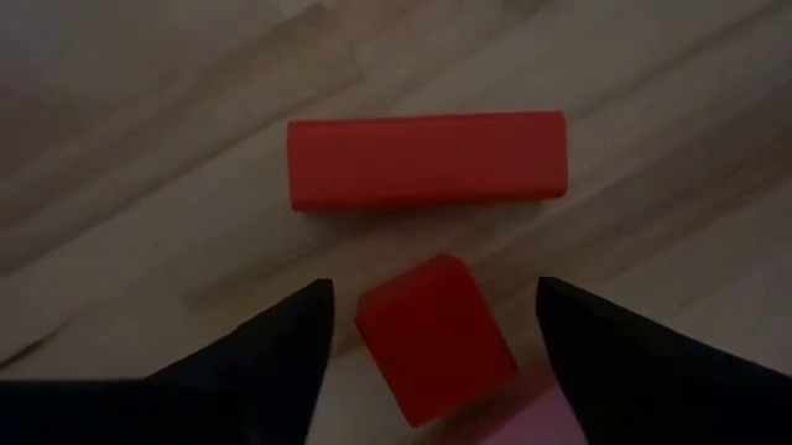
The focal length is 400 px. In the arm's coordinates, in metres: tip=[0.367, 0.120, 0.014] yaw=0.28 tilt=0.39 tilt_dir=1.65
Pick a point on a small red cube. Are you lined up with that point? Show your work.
Small red cube: at (432, 340)
Going straight down, the gripper lands at: (435, 295)
Error right in the picture ≈ -0.003 m
Error up in the picture ≈ -0.010 m
Picture right, in the arm's axes = (cos(yaw), sin(yaw)) = (cos(0.28), sin(0.28)) = (0.961, 0.276)
Picture up, in the arm's axes = (-sin(yaw), cos(yaw)) = (-0.276, 0.961)
Move = error right × picture right + error up × picture up = -0.003 × (0.961, 0.276) + (-0.010) × (-0.276, 0.961) = (0.000, -0.010) m
Goal = tip + move = (0.367, 0.120) + (0.000, -0.010) = (0.367, 0.110) m
Distance to move = √(0.000² + (-0.010)²) = 0.010 m
Lined up (within 0.02 m)? 0.010 < 0.02, so yes
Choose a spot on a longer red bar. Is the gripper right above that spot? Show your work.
Longer red bar: at (428, 160)
Going straight down, the gripper lands at: (435, 295)
Error right in the picture ≈ -0.002 m
Error up in the picture ≈ 0.037 m
Picture right, in the arm's axes = (cos(yaw), sin(yaw)) = (cos(0.28), sin(0.28)) = (0.961, 0.276)
Picture up, in the arm's axes = (-sin(yaw), cos(yaw)) = (-0.276, 0.961)
Move = error right × picture right + error up × picture up = -0.002 × (0.961, 0.276) + 0.037 × (-0.276, 0.961) = (-0.012, 0.035) m
Goal = tip + move = (0.367, 0.120) + (-0.012, 0.035) = (0.355, 0.155) m
Distance to move = √((-0.012)² + 0.035²) = 0.037 m
Lined up (within 0.02 m)? 0.037 ≥ 0.02, so no
